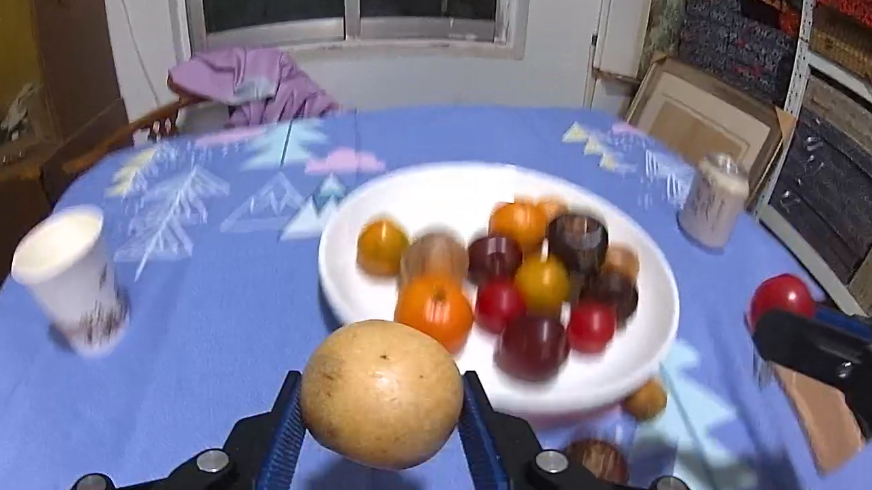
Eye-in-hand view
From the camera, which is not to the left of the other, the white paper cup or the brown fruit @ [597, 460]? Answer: The brown fruit
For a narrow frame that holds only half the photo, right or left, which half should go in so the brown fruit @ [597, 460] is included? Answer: Right
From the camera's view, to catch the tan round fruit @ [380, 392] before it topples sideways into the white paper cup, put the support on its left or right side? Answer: Left
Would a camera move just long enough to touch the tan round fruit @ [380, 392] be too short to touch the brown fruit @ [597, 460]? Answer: Yes
